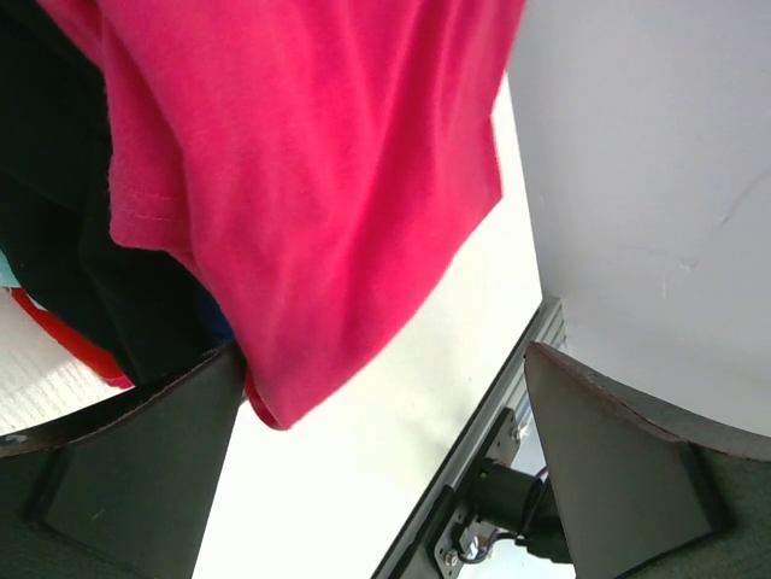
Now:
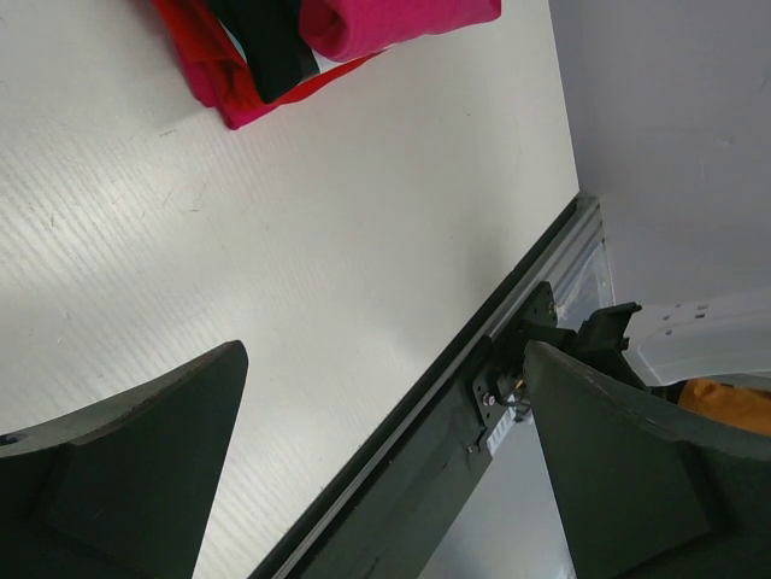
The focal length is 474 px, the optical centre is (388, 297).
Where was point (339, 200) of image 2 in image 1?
hidden
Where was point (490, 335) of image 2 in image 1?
[452, 485]
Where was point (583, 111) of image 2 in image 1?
[549, 219]
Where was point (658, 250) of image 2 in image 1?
[619, 352]
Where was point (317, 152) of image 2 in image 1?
hidden
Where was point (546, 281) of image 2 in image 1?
[508, 407]
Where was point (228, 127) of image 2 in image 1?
hidden
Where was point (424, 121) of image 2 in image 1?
hidden
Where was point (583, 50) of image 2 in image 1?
[550, 162]
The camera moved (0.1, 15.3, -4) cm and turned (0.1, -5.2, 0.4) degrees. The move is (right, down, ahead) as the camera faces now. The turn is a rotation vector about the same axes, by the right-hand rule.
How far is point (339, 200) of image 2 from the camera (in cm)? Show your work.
Match in image 1: hidden, so can't triangulate
Depth: about 34.9 cm
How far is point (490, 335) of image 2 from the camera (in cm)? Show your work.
Match in image 1: (452, 485)
Lens distortion: small
With the camera's turn undone = (452, 485) rotated by (-0.1, 5.2, -0.4) degrees = (498, 489)
Disparity in y = 489 - 335 = 154 px
Pixels from centre = 489 - 297 = 192 px
Depth = (focal length * move down - pixels from centre * move ahead) / disparity = (474 * 15.3 - 192 * (-4)) / 154 = (7252.2 - (-768)) / 154 = 8020.2 / 154 = 52.1 cm
